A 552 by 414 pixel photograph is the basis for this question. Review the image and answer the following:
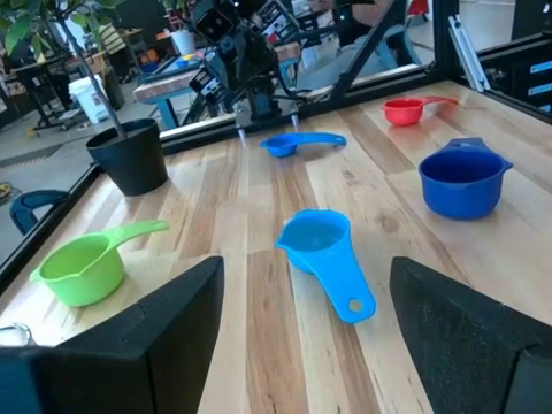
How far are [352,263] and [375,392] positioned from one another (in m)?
0.098

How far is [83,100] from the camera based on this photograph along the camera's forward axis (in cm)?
460.3

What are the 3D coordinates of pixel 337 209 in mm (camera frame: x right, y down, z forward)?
(72, 3, 433)

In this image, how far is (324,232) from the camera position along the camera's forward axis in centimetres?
36.6

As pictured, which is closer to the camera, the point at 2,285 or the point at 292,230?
the point at 292,230

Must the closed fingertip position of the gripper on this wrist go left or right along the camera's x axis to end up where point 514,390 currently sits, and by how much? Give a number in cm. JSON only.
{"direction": "right", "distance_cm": 2.8}

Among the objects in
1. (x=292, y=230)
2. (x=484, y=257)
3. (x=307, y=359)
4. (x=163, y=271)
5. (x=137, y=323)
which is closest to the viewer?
(x=137, y=323)

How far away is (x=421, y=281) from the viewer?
88 mm

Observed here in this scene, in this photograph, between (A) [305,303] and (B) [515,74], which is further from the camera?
(B) [515,74]

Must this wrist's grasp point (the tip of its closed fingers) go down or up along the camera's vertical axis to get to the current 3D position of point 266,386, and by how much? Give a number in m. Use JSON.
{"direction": "down", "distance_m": 0.108}

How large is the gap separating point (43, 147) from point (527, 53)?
507.5 cm

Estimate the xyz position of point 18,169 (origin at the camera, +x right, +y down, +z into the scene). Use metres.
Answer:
(-2.712, -0.395, 3.919)

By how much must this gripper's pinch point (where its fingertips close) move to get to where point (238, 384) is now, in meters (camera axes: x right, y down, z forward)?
(-0.038, 0.109, 0.160)

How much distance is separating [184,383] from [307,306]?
253 millimetres

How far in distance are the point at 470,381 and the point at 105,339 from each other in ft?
0.218

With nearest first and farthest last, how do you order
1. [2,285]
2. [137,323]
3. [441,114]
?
[137,323] → [2,285] → [441,114]

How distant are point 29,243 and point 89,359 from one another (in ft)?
1.967

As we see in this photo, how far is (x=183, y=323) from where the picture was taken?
71 millimetres

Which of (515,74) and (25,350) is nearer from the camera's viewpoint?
(25,350)

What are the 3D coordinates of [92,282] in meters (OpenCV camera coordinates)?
(-0.188, 0.077, 0.381)

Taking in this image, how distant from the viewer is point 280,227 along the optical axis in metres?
0.433

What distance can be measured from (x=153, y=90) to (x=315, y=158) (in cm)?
131.3

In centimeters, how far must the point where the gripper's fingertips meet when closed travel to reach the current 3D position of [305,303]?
22.2

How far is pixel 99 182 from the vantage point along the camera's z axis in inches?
28.48

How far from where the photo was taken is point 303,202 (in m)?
0.466

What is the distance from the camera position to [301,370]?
0.874ft

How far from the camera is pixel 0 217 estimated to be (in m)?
3.100
